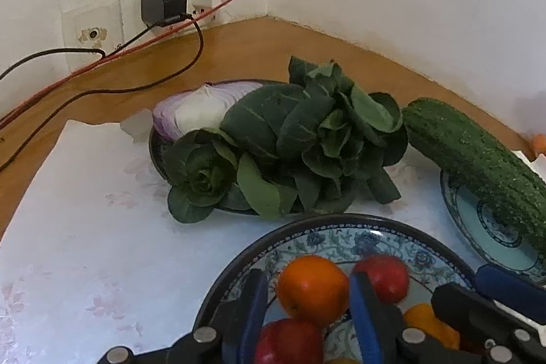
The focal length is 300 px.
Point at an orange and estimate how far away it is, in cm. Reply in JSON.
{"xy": [311, 288], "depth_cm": 12.0}
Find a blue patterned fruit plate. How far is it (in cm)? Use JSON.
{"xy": [343, 238], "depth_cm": 17.6}
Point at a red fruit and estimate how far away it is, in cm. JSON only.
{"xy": [290, 347], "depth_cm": 10.9}
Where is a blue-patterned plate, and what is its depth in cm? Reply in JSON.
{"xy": [499, 242], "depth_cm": 21.1}
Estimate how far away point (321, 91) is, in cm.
16.1
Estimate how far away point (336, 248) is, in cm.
17.3
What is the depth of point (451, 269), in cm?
17.0
